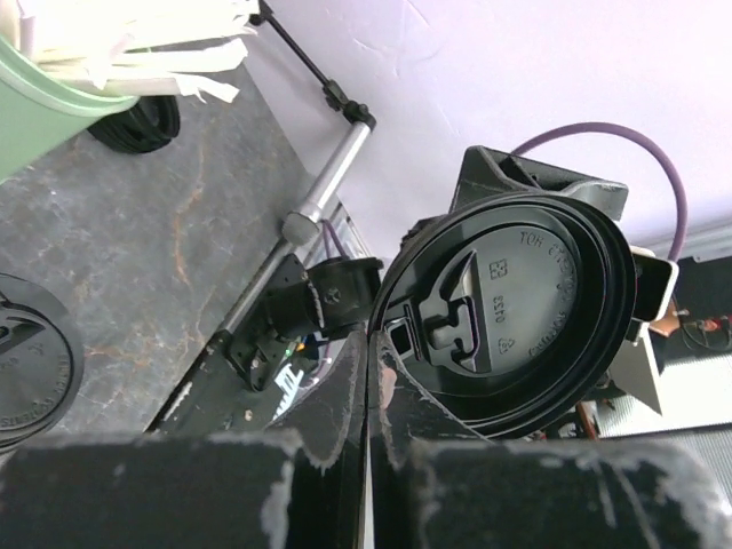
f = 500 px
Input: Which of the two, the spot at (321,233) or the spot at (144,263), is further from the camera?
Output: the spot at (321,233)
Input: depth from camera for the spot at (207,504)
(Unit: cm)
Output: 3.0 cm
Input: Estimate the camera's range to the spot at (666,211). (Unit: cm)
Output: 75.8 cm
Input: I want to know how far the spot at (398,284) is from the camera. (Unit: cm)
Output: 15.5 cm
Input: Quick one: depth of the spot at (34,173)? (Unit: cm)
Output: 39.7 cm
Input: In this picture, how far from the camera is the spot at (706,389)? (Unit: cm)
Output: 378.1 cm
